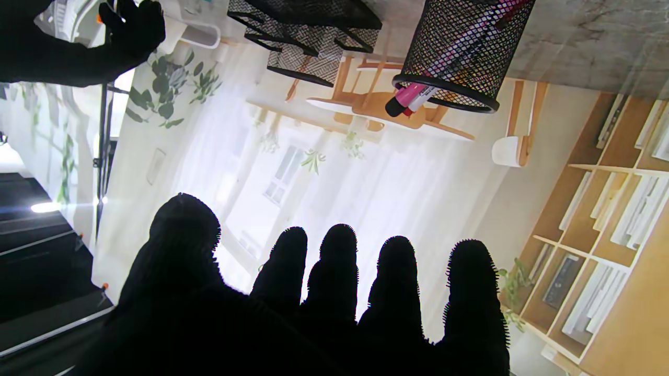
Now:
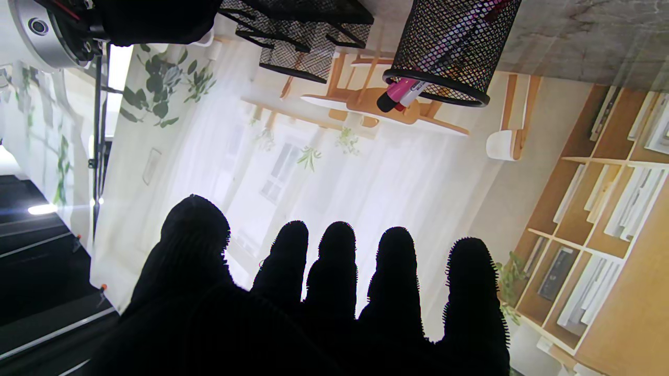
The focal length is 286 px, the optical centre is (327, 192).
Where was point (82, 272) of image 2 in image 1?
[84, 271]
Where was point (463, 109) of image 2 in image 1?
[470, 114]
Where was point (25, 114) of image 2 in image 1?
[31, 112]
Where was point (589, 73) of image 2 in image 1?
[597, 81]
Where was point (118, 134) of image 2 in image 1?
[123, 134]
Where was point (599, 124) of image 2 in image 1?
[606, 131]
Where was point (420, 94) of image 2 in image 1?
[428, 99]
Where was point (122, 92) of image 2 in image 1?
[128, 92]
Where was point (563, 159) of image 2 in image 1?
[569, 166]
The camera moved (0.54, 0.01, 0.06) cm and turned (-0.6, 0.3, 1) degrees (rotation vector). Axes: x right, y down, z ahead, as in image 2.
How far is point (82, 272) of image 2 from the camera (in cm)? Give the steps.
Match in image 1: (84, 271)
Lens distortion: small
Corrected for the turn = (84, 271) rotated by (0.6, -0.3, -1) degrees = (84, 272)
Shift in x = 84 − 82 = 2 px, too small to triangulate
Depth ≈ 266.3 cm
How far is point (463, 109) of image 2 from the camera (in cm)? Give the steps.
Match in image 1: (470, 114)
Lens distortion: small
Corrected for the turn = (470, 114) rotated by (0.6, -0.3, -1) degrees = (467, 109)
Shift in x = 467 − 463 = 4 px, too small to triangulate
Depth ≈ 48.9 cm
